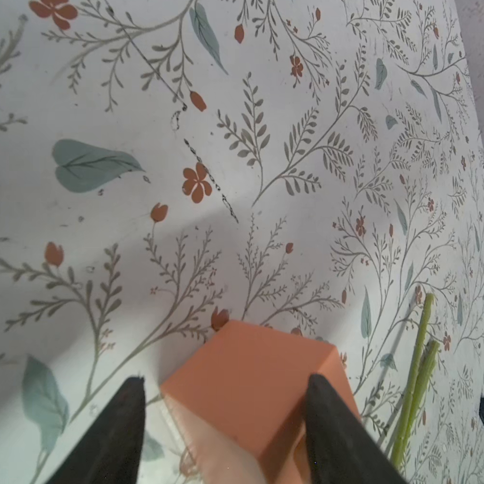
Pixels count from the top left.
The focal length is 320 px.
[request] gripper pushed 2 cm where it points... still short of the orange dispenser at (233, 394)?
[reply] Nope
